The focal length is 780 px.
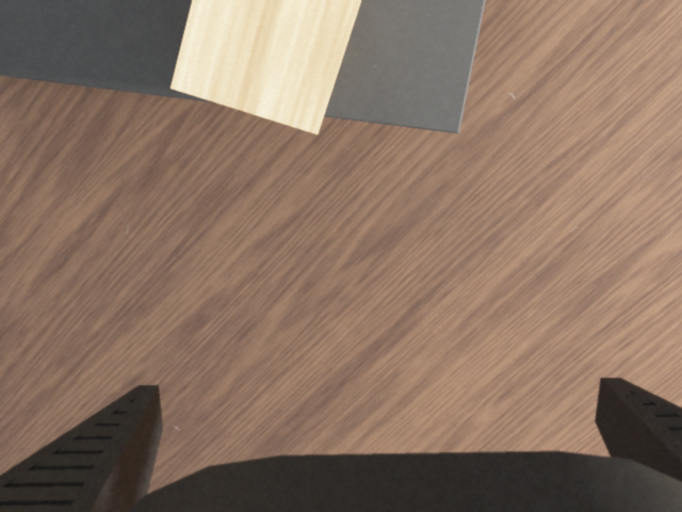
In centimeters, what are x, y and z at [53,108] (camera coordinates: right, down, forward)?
(-13.4, -6.9, 36.2)

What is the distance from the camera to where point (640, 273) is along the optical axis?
40.6 cm

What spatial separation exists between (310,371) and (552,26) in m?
0.210

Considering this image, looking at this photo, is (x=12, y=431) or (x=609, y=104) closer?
(x=609, y=104)

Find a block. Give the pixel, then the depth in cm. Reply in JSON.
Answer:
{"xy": [265, 56], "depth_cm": 24.6}

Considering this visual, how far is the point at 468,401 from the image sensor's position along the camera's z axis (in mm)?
431

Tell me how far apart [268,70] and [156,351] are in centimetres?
21.1

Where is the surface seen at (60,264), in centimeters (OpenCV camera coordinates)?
(-14.1, 0.4, 39.1)

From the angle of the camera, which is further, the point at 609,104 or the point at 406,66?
the point at 609,104

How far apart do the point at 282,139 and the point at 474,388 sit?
0.564 ft

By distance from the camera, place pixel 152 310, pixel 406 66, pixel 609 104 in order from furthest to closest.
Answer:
pixel 152 310 → pixel 609 104 → pixel 406 66

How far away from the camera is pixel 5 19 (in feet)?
0.935

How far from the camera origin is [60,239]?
386 mm

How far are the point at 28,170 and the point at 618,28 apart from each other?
284 mm

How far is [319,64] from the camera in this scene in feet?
0.812

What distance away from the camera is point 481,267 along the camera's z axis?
40.1cm

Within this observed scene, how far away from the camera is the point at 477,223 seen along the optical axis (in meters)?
0.392

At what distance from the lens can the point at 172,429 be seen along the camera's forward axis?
43.0 cm
